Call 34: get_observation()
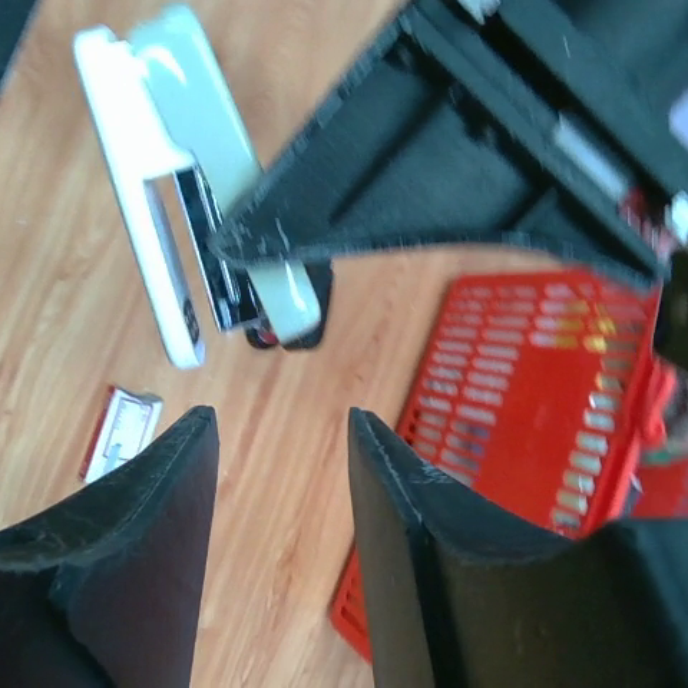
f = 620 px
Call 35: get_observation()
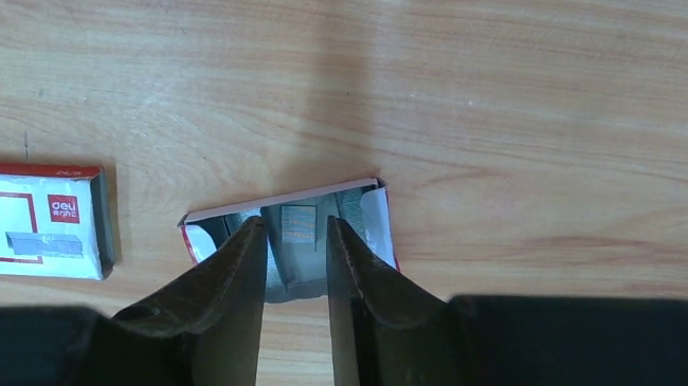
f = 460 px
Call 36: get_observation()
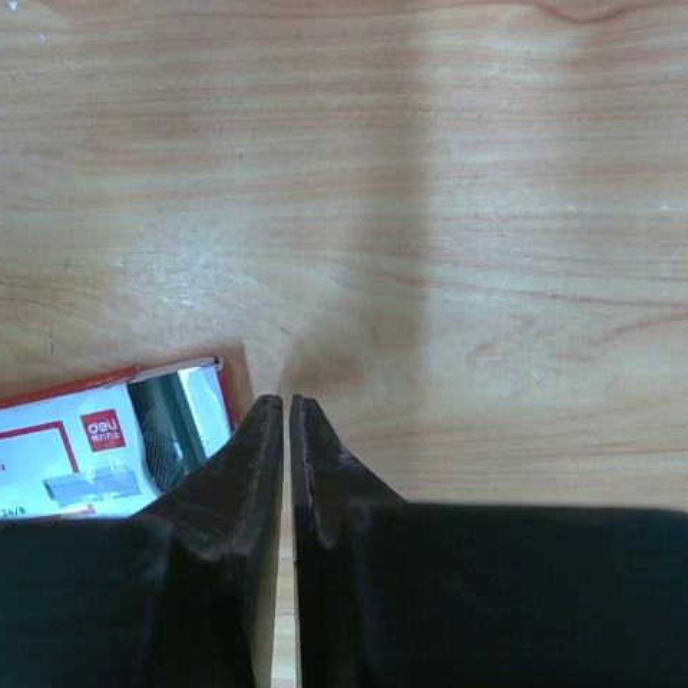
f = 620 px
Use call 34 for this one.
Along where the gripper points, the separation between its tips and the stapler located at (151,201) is 64mm.
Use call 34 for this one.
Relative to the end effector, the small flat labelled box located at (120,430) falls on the left.
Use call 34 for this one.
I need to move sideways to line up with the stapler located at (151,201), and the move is 34mm left.
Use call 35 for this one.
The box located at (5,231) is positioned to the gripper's left.
